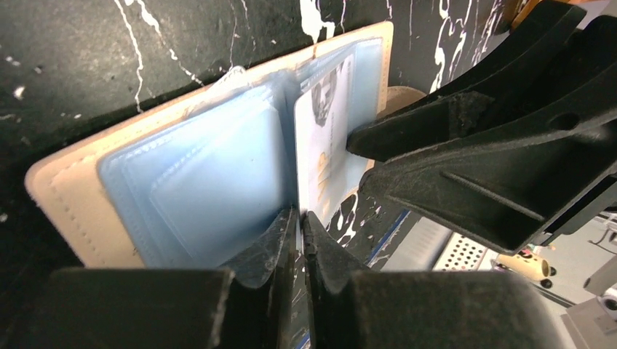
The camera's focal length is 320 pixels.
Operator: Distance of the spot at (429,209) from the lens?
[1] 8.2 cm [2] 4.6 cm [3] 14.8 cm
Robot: 3
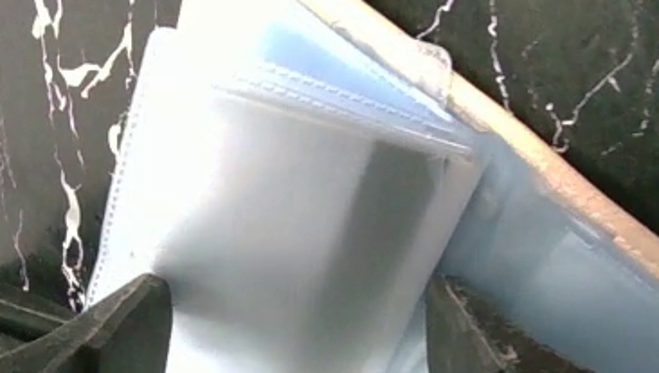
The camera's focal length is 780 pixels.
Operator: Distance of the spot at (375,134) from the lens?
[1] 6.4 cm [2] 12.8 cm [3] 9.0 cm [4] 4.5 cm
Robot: 2
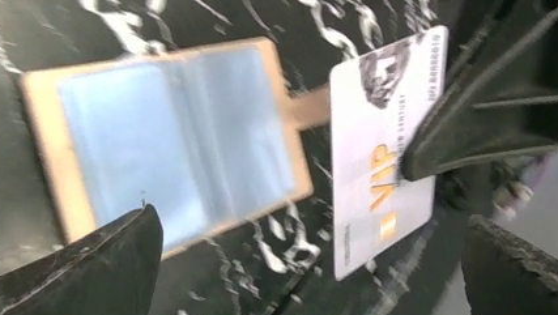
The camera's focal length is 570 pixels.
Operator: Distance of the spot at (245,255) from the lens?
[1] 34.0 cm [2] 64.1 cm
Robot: 1
